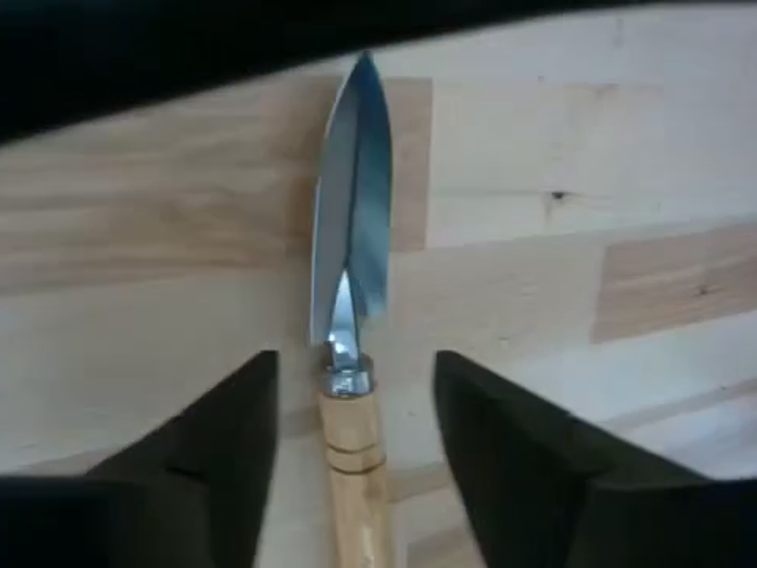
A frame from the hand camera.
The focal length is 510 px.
alignment offset from the gripper axis to the silver blade at (350, 237): left: 0.1 cm and up: 2.3 cm
Up/down to aim the fingers at the pale wooden handle at (354, 480) (camera frame): down
the pale wooden handle at (354, 480) forward distance from tips along the approach axis: 2.6 cm
end effector advance needed to reach the silver blade at (350, 237): 2.9 cm
